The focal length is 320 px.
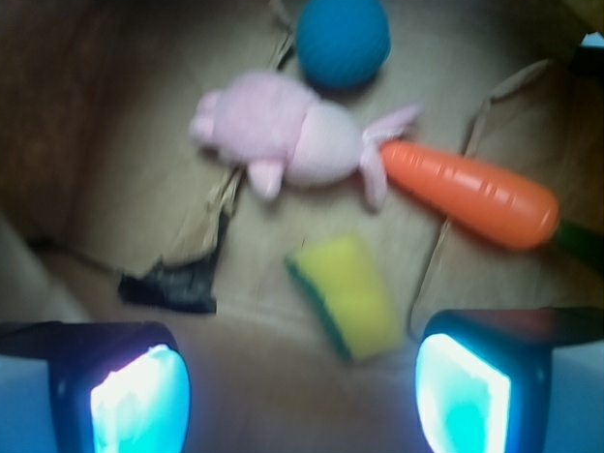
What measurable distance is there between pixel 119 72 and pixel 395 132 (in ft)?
0.47

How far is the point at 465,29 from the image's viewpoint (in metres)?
0.16

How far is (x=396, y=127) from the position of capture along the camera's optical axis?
0.456 ft

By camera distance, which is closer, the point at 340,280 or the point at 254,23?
the point at 340,280

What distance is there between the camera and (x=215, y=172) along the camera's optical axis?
0.517 feet

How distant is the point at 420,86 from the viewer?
0.16m

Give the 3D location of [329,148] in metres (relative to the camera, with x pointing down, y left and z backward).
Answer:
(-0.031, -0.011, -0.127)

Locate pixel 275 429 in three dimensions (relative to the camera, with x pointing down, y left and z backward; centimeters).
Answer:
(10.4, 1.3, -15.8)

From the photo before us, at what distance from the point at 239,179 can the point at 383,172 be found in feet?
0.22

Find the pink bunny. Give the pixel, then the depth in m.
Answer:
(286, 140), 0.124 m

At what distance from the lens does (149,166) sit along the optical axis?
15.9 cm

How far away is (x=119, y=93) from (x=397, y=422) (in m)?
0.22

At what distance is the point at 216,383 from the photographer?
0.522 ft

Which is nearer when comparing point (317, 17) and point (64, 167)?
point (317, 17)

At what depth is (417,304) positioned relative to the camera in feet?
0.51

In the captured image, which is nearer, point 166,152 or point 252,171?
point 252,171

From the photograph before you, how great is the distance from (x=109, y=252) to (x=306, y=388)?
0.403 ft

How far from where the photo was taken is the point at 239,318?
0.16 metres
